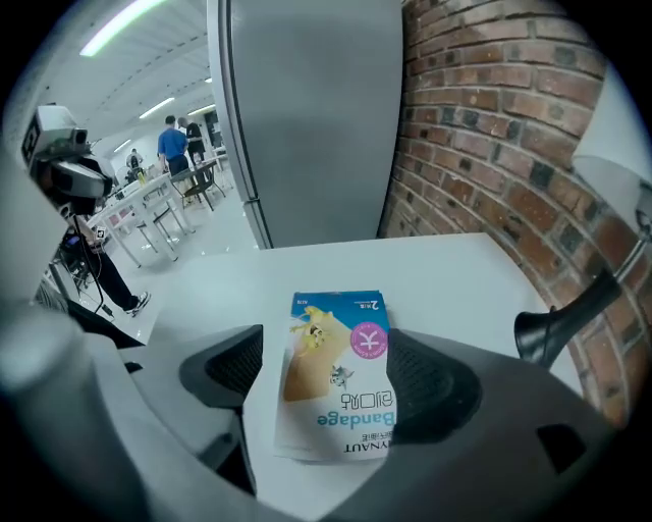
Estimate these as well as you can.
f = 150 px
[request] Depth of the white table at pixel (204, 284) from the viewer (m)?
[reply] About 0.174 metres
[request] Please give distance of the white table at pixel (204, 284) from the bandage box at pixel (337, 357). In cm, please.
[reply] About 18.8 centimetres
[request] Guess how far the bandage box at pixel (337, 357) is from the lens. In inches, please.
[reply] About 3.9 inches
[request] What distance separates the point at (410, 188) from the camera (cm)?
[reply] About 49.8 centimetres
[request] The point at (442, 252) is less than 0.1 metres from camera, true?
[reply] No
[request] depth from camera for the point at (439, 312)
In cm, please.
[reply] About 13.8 centimetres
